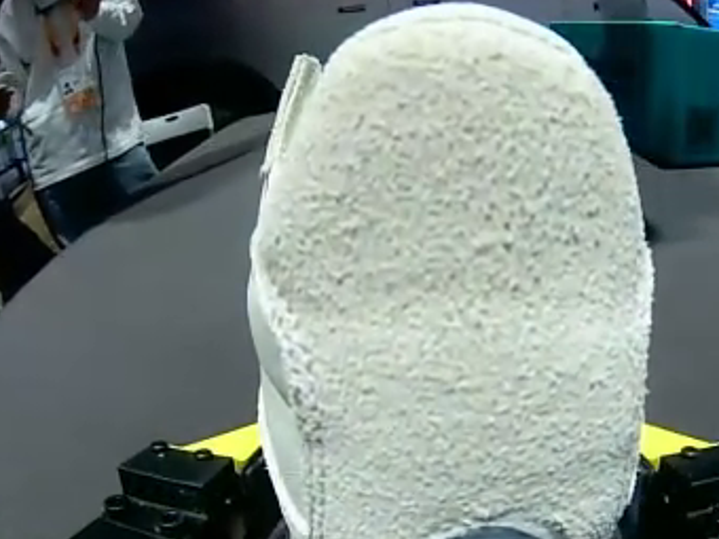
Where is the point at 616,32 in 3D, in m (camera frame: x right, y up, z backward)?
(0.272, 0.266, -0.385)

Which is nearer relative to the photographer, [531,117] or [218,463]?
[531,117]

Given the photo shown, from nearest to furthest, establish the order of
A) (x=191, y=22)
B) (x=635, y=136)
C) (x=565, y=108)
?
(x=565, y=108) < (x=635, y=136) < (x=191, y=22)

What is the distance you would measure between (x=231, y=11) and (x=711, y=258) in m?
2.739

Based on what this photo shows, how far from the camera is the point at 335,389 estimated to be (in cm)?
6.3

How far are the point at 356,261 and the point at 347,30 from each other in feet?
8.531

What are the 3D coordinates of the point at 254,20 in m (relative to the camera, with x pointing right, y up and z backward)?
(-0.667, 1.427, -2.282)

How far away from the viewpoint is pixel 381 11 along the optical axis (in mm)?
2222

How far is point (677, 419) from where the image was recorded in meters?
0.125

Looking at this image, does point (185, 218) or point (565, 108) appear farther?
point (185, 218)

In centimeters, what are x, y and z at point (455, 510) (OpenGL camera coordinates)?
(1.3, -3.6, -5.9)

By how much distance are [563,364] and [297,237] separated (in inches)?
1.66

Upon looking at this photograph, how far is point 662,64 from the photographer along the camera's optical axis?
0.315m

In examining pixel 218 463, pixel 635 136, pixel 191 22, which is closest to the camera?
pixel 218 463

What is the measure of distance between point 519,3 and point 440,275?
269.6 centimetres

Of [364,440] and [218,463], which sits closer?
[364,440]

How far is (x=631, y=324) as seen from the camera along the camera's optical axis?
0.058m

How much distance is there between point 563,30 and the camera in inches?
21.11

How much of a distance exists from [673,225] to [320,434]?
0.288 meters

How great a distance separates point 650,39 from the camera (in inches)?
12.67

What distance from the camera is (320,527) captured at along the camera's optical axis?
6.4 centimetres

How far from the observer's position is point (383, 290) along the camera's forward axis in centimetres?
6.1

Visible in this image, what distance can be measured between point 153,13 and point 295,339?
9.958ft
